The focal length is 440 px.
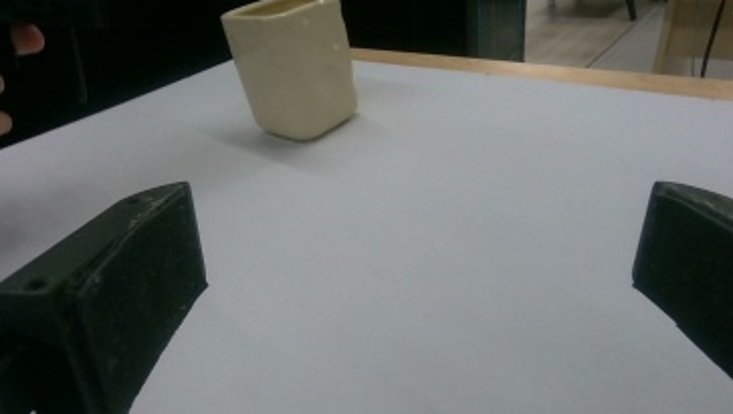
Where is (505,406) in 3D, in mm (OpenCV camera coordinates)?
(55, 79, 170)

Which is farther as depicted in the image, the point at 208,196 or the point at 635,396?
the point at 208,196

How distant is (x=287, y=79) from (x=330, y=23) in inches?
2.31

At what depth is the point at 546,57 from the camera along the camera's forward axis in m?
2.523

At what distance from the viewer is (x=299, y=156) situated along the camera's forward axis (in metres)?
0.378

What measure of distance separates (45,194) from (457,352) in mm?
386

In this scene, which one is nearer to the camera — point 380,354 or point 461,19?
point 380,354

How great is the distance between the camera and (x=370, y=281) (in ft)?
0.788

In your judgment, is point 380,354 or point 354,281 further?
point 354,281

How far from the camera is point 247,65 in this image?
37.7 cm

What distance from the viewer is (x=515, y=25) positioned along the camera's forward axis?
6.539 feet

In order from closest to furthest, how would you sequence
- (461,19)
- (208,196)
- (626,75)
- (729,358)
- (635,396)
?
(729,358), (635,396), (208,196), (626,75), (461,19)

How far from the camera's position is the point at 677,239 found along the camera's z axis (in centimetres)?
6.7

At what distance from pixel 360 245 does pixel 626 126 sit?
0.761ft

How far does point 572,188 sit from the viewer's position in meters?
0.277

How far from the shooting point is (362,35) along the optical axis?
139.6 cm

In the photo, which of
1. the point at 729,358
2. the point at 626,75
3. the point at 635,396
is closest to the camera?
the point at 729,358

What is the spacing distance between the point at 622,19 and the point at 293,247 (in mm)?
3417

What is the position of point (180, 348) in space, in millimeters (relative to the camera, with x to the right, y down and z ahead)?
(-93, 71, 224)

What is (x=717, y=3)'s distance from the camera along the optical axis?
120.1 centimetres

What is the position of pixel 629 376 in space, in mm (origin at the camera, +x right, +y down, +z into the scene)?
(105, 68, 170)

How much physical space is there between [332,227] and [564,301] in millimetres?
146

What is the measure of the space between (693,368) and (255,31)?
343 mm
